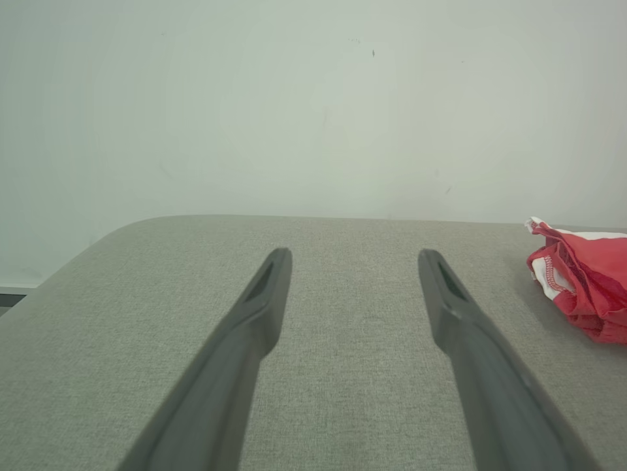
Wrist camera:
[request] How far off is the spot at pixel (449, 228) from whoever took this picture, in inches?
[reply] about 18.2 in
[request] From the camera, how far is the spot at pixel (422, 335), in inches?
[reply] about 10.3 in
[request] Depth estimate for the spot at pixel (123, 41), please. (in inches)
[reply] about 23.0 in
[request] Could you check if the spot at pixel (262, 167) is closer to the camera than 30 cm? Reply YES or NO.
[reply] NO
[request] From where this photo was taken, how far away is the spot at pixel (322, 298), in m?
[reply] about 0.310 m
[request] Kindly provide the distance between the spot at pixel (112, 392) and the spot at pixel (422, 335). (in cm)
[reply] about 24.5 cm
